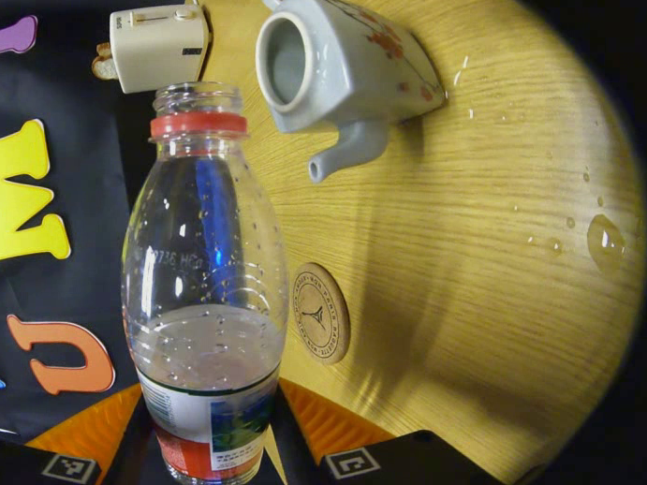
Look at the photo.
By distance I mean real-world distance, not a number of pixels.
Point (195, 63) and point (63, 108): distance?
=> Just about 34 cm.
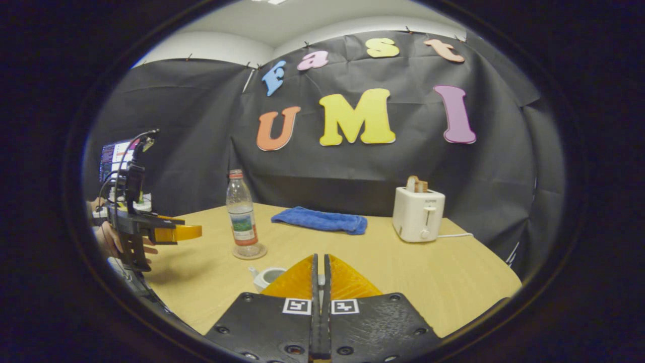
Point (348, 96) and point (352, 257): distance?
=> Just about 76 cm.
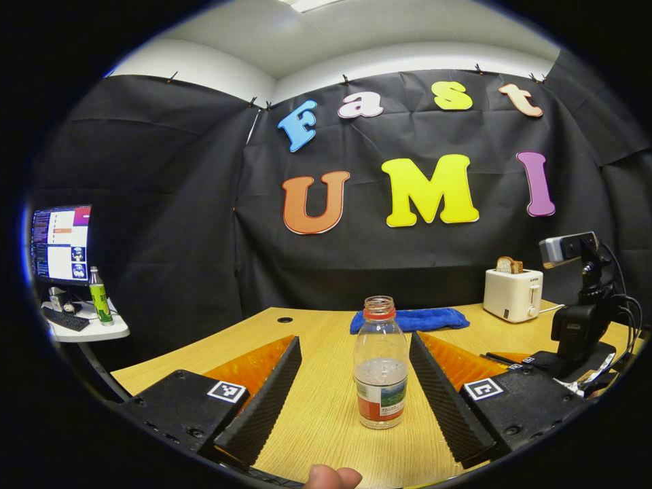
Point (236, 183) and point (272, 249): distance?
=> Just about 43 cm.
